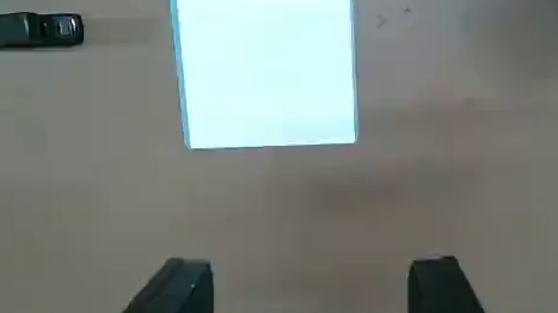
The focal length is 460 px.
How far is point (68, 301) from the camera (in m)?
0.636
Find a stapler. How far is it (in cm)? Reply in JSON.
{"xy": [20, 29], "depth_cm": 49.8}
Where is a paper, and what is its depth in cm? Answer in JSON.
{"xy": [262, 23], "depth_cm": 56.0}
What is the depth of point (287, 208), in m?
0.606
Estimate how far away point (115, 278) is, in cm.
62.8
